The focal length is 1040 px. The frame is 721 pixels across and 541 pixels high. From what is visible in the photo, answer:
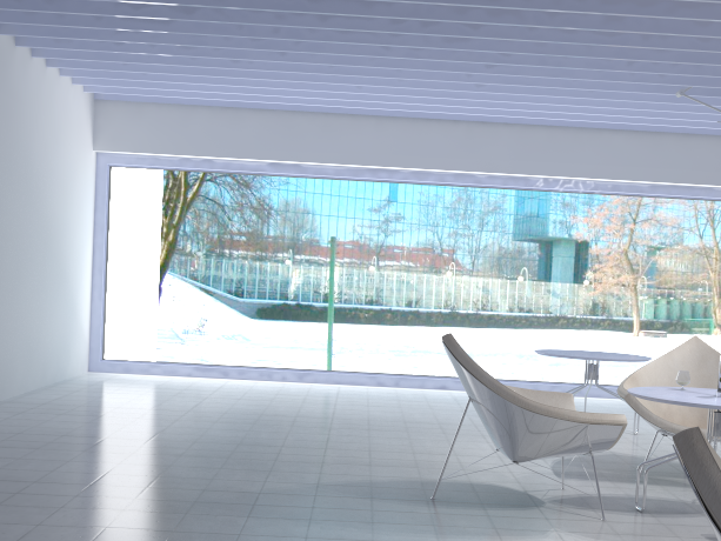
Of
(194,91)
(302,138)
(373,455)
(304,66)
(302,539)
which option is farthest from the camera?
(302,138)

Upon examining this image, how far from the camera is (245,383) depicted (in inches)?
363

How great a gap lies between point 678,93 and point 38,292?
4.98m

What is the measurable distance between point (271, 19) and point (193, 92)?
2.94 metres

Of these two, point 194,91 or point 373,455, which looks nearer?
point 373,455

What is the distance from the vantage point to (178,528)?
3911 mm

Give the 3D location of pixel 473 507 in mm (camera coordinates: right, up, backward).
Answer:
(499, -1046, -4538)

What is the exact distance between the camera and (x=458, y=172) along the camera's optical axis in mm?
9573

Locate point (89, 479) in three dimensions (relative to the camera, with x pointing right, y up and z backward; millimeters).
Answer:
(-1238, -956, -4753)

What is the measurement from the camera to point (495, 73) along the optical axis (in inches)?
289

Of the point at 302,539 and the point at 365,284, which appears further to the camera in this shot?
the point at 365,284

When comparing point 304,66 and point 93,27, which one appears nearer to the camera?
point 93,27

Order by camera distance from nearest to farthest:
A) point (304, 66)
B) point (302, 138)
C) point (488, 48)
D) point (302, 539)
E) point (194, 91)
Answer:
point (302, 539) < point (488, 48) < point (304, 66) < point (194, 91) < point (302, 138)

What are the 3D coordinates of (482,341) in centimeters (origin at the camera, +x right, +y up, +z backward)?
(133, -77, -1124)

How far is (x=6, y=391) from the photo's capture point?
24.2 ft

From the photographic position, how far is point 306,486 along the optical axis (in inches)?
190

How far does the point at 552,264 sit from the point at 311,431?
5.34m

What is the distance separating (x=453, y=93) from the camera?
331 inches

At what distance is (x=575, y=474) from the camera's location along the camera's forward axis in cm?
549

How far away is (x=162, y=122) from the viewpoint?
9490 mm

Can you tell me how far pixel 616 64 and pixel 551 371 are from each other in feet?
16.1

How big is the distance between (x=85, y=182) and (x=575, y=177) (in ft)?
14.3

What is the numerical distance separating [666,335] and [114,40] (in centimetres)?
686
